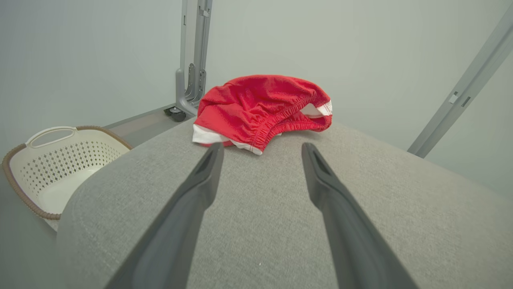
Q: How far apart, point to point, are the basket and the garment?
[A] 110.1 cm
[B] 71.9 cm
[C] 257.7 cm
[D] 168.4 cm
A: B
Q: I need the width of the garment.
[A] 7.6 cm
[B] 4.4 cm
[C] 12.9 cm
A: C
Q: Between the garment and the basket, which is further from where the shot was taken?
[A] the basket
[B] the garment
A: A
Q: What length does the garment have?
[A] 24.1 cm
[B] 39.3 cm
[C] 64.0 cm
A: A
